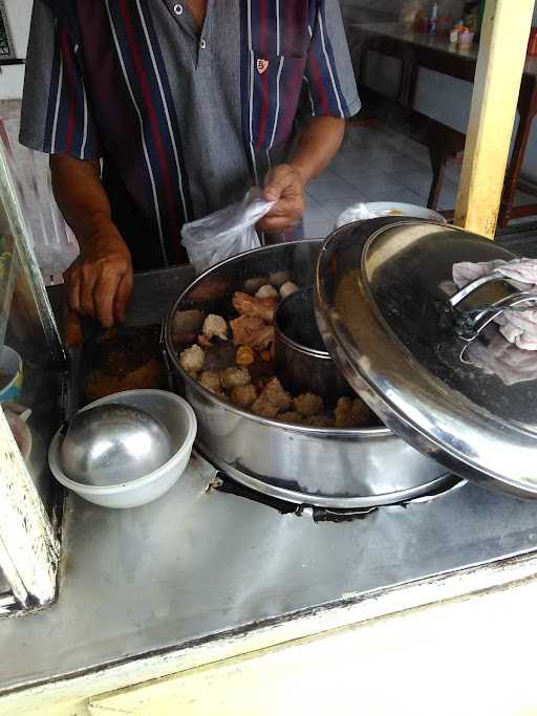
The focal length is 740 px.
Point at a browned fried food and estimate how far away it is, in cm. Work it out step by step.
Pixel: (252, 332)
Endpoints: (230, 324), (273, 341)
Size in pixels = sqrt((273 - 230)**2 + (341 - 324)**2) = 46 px
Physical size ~ 6.4 cm
Depth = focal length * physical size / size in pixels = 740 * 6.4 / 46 = 103.0 cm
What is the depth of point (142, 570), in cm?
78.1
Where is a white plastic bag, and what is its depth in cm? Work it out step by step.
Pixel: (224, 232)
Endpoints: (189, 257), (273, 201)
Size in pixels = sqrt((273 - 189)**2 + (257 - 201)**2) = 101 px
Physical size ~ 14.9 cm
Depth = focal length * physical size / size in pixels = 740 * 14.9 / 101 = 109.2 cm
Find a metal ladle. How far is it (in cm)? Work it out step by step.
Pixel: (113, 446)
Endpoints: (60, 453), (170, 437)
Size in pixels = sqrt((170 - 60)**2 + (453 - 437)**2) = 111 px
Physical size ~ 11.8 cm
Depth = focal length * physical size / size in pixels = 740 * 11.8 / 111 = 78.7 cm
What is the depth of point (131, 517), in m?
0.827
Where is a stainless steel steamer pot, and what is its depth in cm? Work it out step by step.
Pixel: (287, 443)
Endpoints: (195, 280), (361, 506)
Size in pixels = sqrt((361 - 195)**2 + (506 - 280)**2) = 280 px
Physical size ~ 31.2 cm
Depth = focal length * physical size / size in pixels = 740 * 31.2 / 280 = 82.5 cm
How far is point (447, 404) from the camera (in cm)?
69.0
